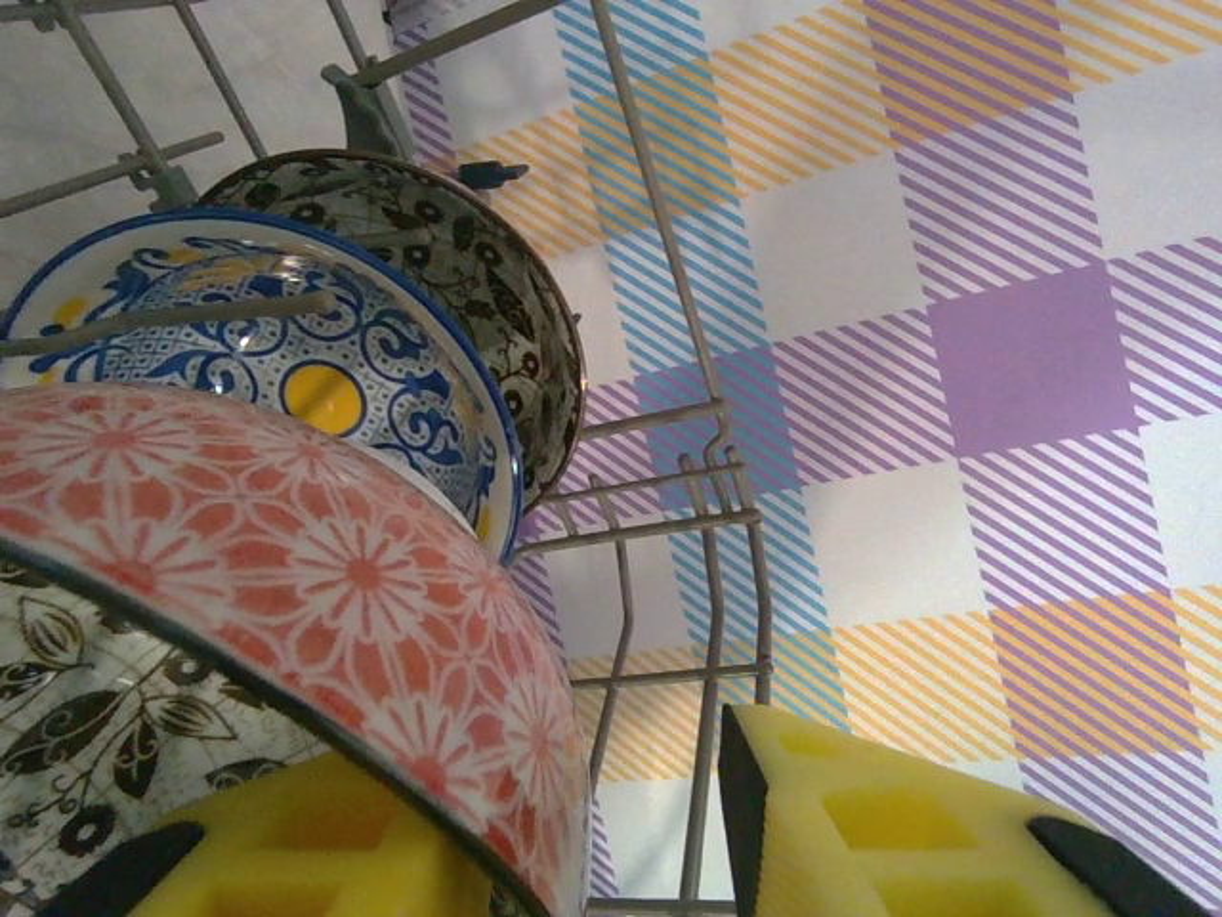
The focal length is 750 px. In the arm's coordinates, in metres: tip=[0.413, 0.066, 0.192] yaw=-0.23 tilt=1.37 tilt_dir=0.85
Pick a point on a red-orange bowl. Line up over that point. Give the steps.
Red-orange bowl: at (249, 554)
Going straight down, the gripper lands at: (73, 802)
Offset right in the image ≈ -0.050 m (as if seen from straight overhead; perspective puts the point's pixel right of the landing spot)
Offset up in the image ≈ 0.006 m
Image right, in the arm's axes = (cos(yaw), sin(yaw)) = (cos(-0.23), sin(-0.23)) = (0.974, -0.228)
Image up, in the arm's axes = (-sin(yaw), cos(yaw)) = (0.228, 0.974)
Move = offset right × image right + offset up × image up = -0.050 × (0.974, -0.228) + 0.006 × (0.228, 0.974) = (-0.047, 0.017) m
Target = tip + move = (0.413, 0.066) + (-0.047, 0.017) = (0.366, 0.083) m
Distance to move = √((-0.047)² + 0.017²) = 0.050 m
Lined up to begin with (within 0.02 m)? 0.050 ≥ 0.02, so no
